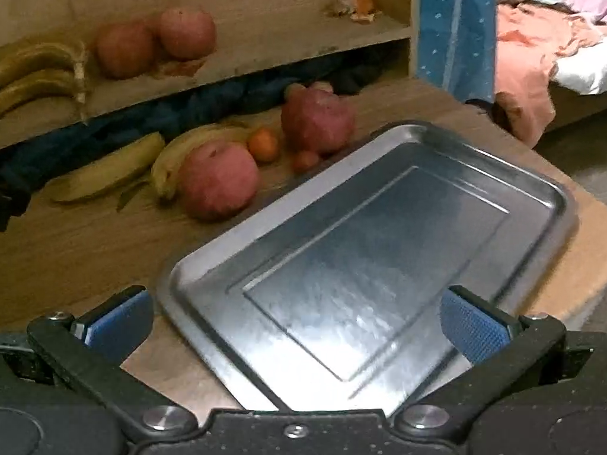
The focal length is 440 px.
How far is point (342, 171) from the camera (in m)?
0.388
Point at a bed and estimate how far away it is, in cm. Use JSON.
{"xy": [577, 60], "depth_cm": 129.1}
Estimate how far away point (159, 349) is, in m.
0.265
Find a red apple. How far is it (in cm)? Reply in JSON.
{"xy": [219, 178], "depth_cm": 33.7}
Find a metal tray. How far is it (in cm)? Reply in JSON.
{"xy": [351, 267], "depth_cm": 31.2}
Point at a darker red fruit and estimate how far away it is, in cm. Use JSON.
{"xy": [319, 119], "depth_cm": 38.8}
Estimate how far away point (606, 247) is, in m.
0.290
